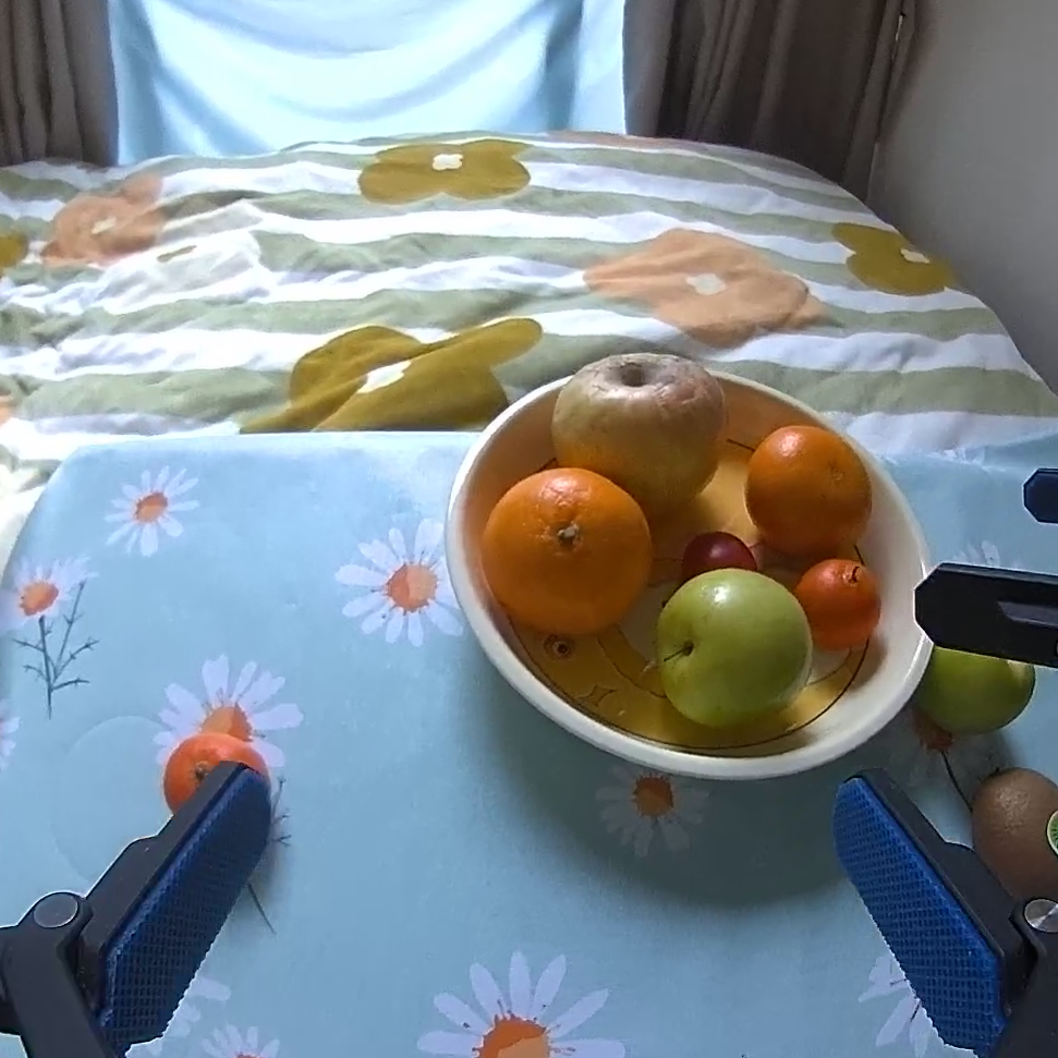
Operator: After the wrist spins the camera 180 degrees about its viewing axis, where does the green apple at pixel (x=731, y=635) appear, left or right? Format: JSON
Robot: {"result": "left"}
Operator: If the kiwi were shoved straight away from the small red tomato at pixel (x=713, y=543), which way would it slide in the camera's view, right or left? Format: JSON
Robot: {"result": "right"}
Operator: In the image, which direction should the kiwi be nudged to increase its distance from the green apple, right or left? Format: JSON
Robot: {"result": "right"}
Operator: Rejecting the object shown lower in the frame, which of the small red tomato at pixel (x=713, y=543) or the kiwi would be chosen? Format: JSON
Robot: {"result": "the small red tomato"}
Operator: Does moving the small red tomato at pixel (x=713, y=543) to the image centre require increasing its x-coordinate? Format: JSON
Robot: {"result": "no"}
